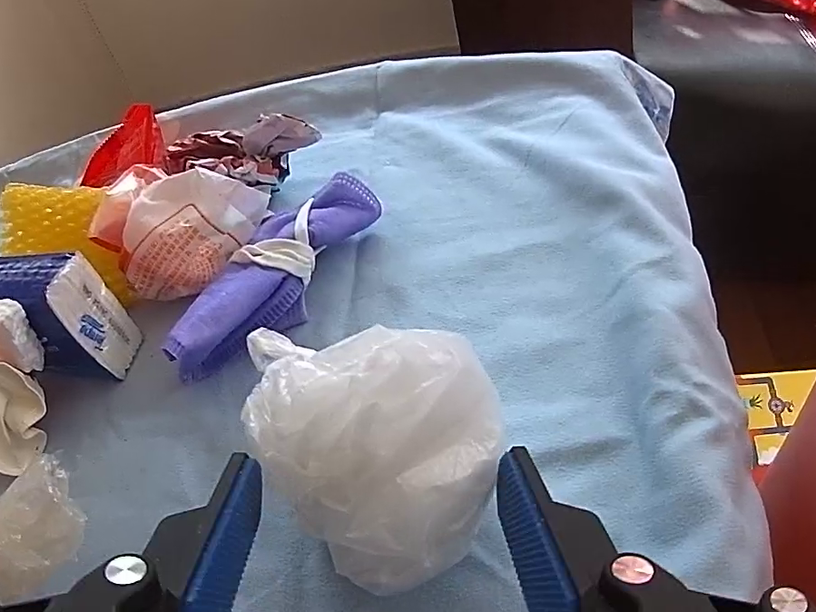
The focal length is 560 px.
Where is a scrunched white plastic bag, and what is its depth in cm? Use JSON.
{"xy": [378, 430], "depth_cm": 10.7}
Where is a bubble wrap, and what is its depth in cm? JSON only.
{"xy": [4, 537], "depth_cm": 11.3}
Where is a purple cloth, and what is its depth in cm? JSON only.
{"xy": [247, 299], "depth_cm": 18.4}
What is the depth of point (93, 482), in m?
0.178
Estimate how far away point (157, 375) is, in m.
0.205
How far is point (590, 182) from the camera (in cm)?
20.1
